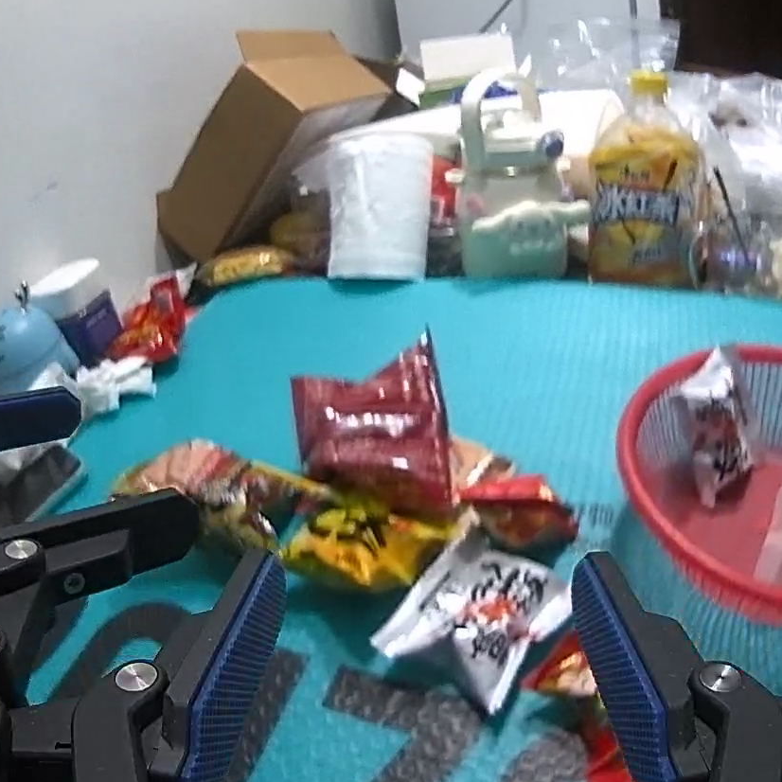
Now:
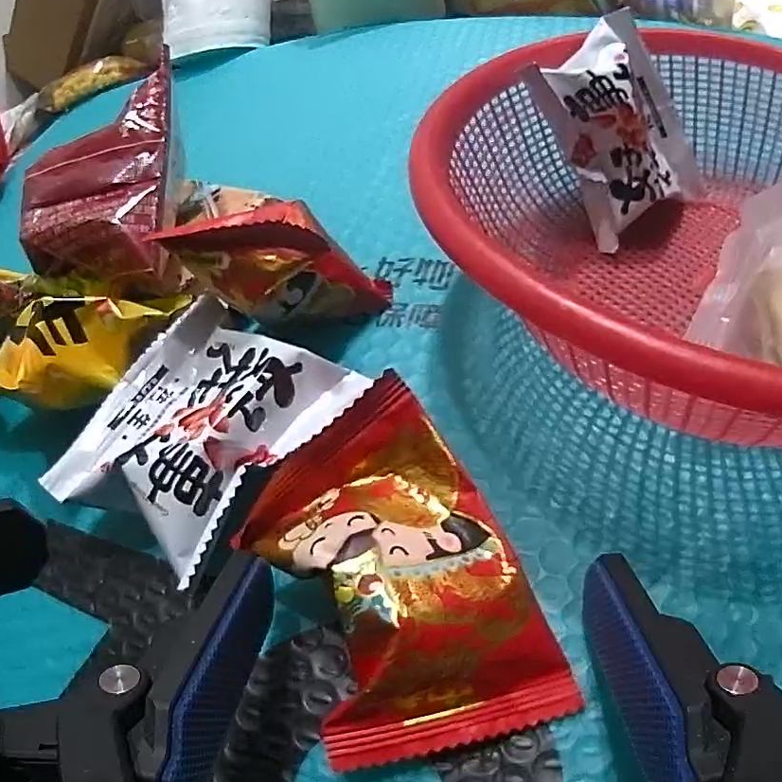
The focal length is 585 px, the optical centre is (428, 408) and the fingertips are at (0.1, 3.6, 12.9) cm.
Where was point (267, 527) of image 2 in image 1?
[544, 675]
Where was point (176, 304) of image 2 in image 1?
[449, 528]
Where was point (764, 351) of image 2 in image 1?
out of view
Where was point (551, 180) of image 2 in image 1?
[676, 455]
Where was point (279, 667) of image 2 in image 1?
[541, 753]
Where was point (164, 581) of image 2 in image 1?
[455, 706]
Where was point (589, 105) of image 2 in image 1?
[707, 414]
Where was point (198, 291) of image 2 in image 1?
[466, 522]
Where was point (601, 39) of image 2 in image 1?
[716, 364]
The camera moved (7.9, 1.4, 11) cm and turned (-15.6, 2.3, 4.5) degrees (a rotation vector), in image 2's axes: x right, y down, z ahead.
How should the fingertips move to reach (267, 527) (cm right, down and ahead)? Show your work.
Match in image 1: (544, 675)
Lens distortion: too large to triangulate
Depth ≈ 12.2 cm
Right of the camera ≈ -3.5 cm
Down from the camera ≈ 2.6 cm
From the fingertips = (right, down, depth) - fingertips = (-3.5, 2.6, 12.2) - (0.1, 3.6, 12.9) = (-3.6, -1.0, -0.7) cm
Would the fingertips close on that exact spot? maybe
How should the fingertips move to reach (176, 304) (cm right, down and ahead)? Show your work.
Match in image 1: (449, 528)
Lens distortion: too large to triangulate
Depth ≈ 16.7 cm
Right of the camera ≈ -7.8 cm
Down from the camera ≈ -3.2 cm
From the fingertips = (right, down, depth) - fingertips = (-7.8, -3.2, 16.7) - (0.1, 3.6, 12.9) = (-7.9, -6.8, 3.8) cm
Would the fingertips close on that exact spot? no
